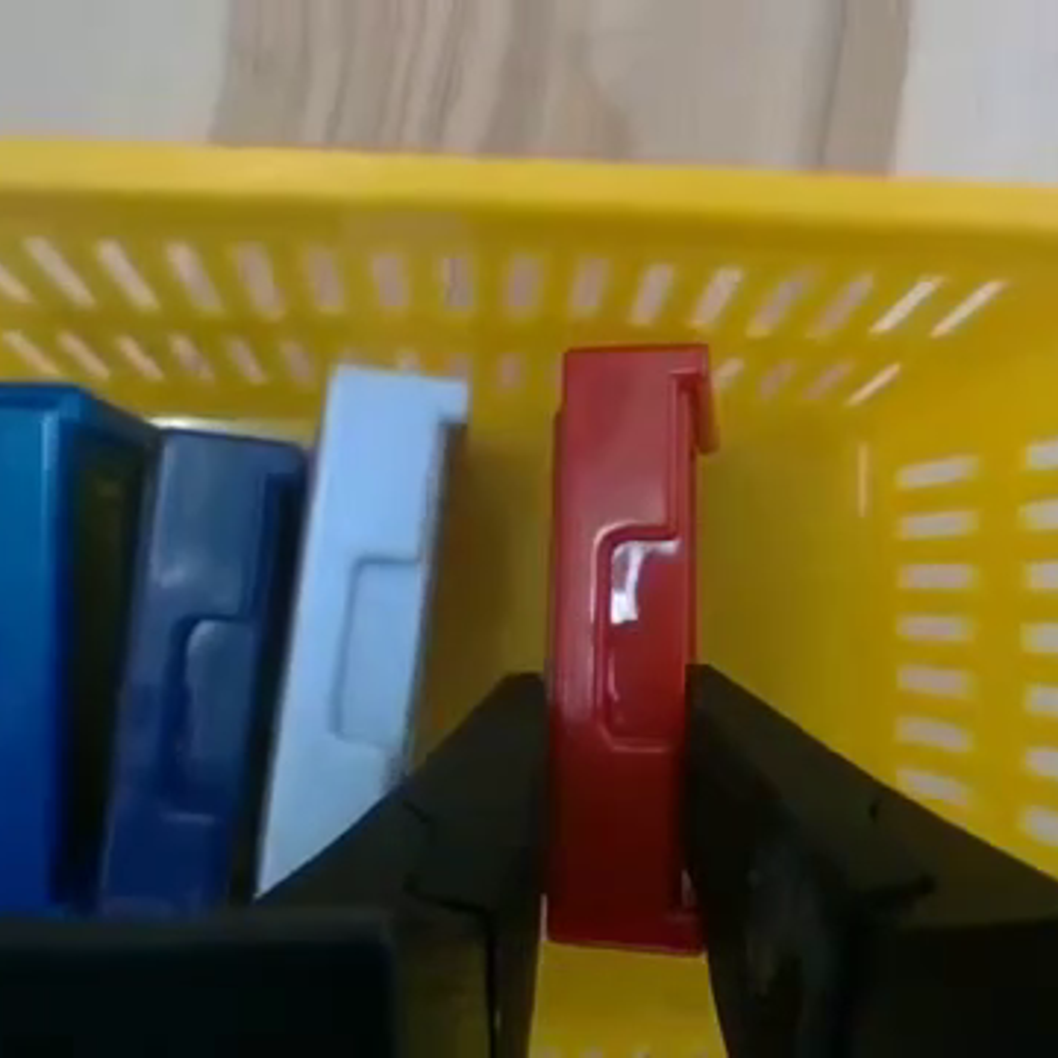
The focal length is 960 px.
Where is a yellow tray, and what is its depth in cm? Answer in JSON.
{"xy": [1050, 351], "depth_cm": 10.6}
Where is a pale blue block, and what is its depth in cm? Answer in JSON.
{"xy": [368, 589], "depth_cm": 10.5}
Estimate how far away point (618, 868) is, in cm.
9.5
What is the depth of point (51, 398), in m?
0.103
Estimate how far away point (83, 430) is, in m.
0.106
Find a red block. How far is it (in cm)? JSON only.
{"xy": [624, 501], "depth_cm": 10.0}
